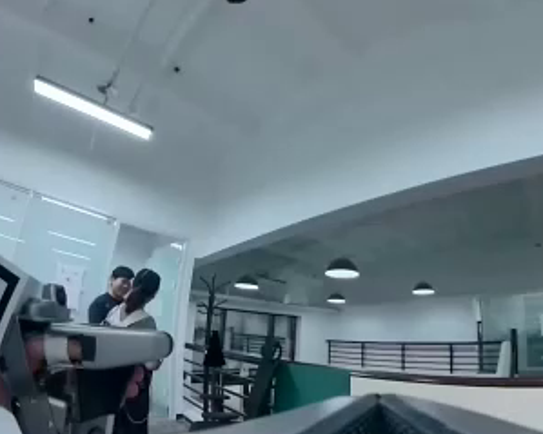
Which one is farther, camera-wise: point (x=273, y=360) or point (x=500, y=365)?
point (x=500, y=365)
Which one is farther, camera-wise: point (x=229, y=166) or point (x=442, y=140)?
point (x=229, y=166)
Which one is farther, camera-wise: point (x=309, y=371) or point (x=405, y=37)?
point (x=405, y=37)
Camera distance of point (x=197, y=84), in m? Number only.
3.25
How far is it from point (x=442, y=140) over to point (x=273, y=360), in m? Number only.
1.96
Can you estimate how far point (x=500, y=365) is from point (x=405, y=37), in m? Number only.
5.71
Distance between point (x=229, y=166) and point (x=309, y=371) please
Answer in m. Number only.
3.07
